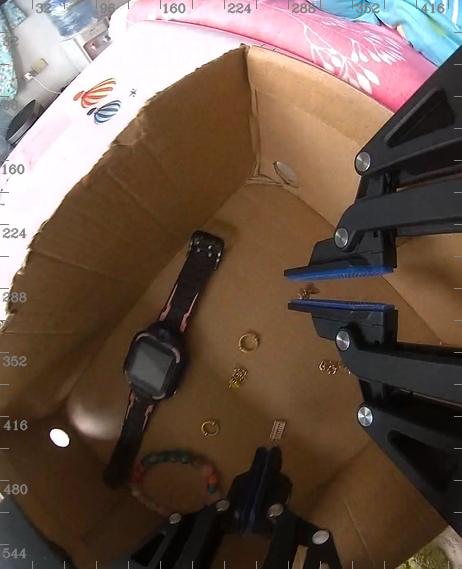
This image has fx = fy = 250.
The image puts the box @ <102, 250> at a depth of 10.4 cm.
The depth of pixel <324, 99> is 7.3 cm.
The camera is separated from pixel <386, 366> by 5.6 cm.
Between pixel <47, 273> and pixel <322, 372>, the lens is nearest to pixel <47, 273>.
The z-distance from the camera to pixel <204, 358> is 16.0 cm.
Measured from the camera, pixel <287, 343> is 15.5 cm away.
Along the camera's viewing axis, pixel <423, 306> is 13.0 cm out.
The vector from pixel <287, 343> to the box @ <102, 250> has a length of 12.4 cm.
